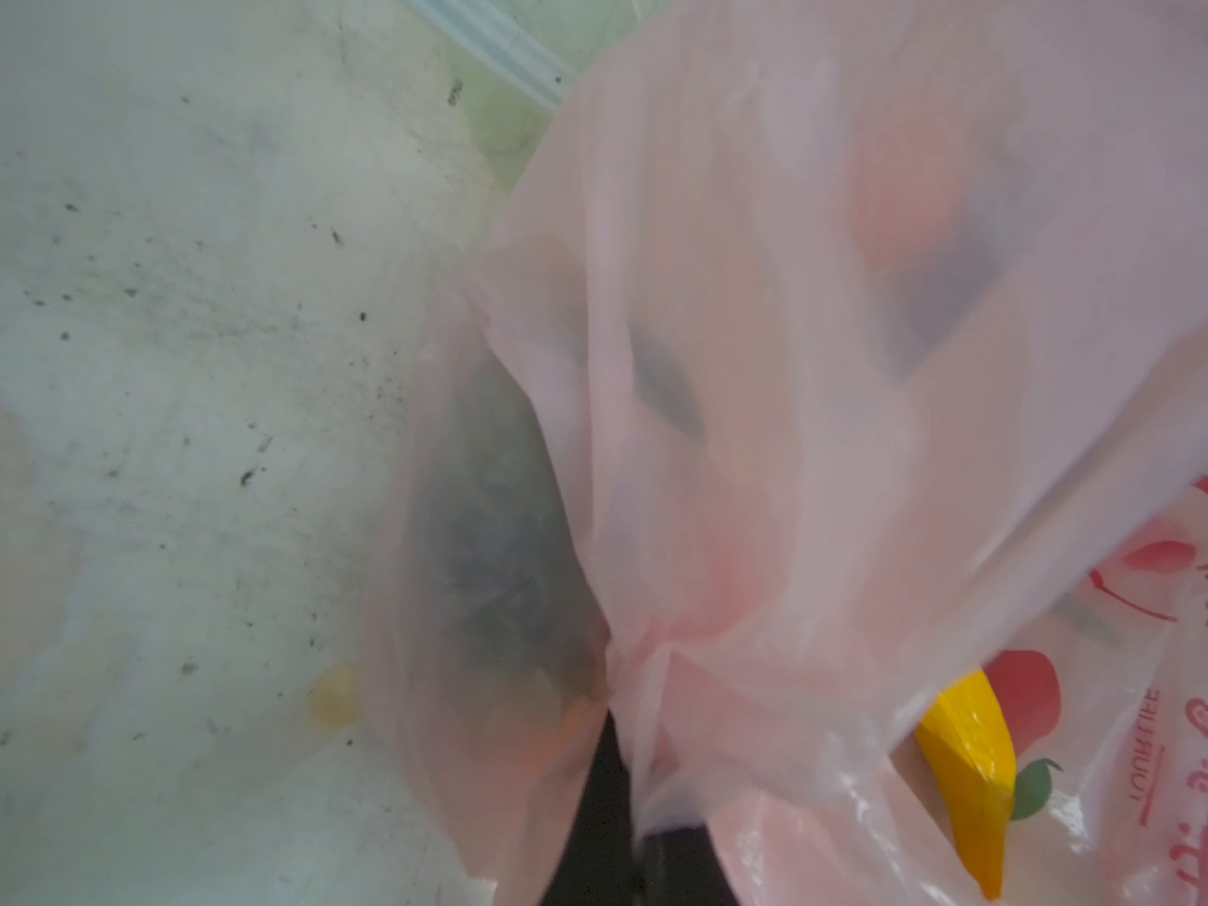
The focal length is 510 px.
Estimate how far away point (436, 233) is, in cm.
13.5
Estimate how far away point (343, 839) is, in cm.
10.9
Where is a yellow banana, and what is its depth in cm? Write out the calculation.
Position in the image: (963, 734)
Endpoints: (944, 800), (1015, 774)
Apparent size = sqrt((1015 - 944)^2 + (800 - 774)^2) = 76 px
True size: about 2.5 cm
Distance from the camera = focal length * true size / apparent size = 510 * 2.5 / 76 = 16.8 cm
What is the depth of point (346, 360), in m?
0.121
